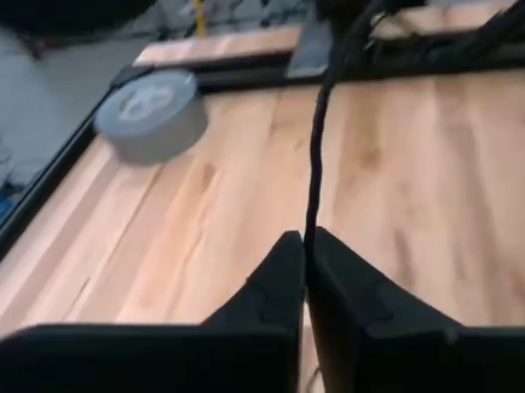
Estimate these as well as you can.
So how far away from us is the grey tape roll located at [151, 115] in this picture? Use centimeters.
About 47.4 centimeters
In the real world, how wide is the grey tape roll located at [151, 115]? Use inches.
About 4.8 inches
